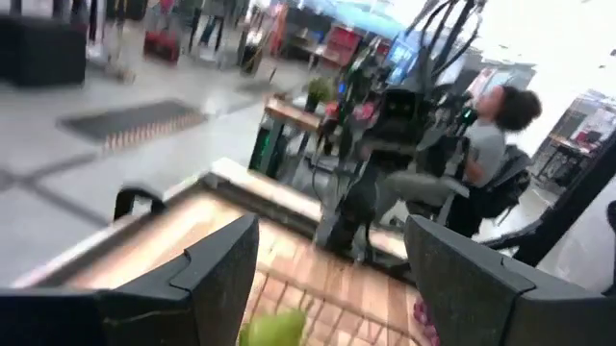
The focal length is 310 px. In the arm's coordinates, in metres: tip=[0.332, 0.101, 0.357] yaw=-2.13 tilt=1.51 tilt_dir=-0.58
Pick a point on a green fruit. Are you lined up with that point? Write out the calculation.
Green fruit: at (274, 331)
Where the gripper would land if lowered vertically: below the image
Error right in the image ≈ 0.039 m
Error up in the image ≈ 0.191 m
Image right, in the arm's axes = (cos(yaw), sin(yaw)) = (cos(-2.13), sin(-2.13)) = (-0.531, -0.848)
Image up, in the arm's axes = (-sin(yaw), cos(yaw)) = (0.848, -0.531)
Move = error right · image right + error up · image up = 0.039 · (-0.531, -0.848) + 0.191 · (0.848, -0.531) = (0.141, -0.134) m
New position = tip + move = (0.332, 0.101) + (0.141, -0.134) = (0.473, -0.033) m
Distance to move = √(0.141² + (-0.134)²) = 0.195 m
Lined up (within 0.02 m)? 0.195 ≥ 0.02, so no
